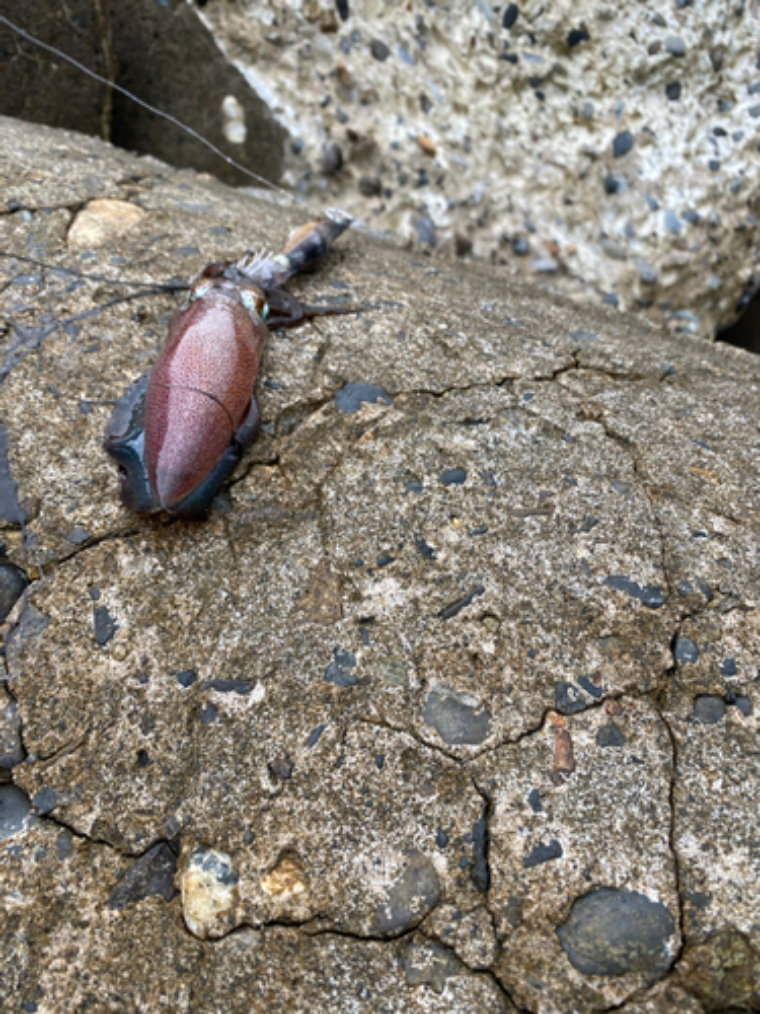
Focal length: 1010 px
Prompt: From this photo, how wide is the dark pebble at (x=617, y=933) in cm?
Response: 3.5 centimetres.

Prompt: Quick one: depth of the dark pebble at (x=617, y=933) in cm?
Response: 31.0 centimetres.

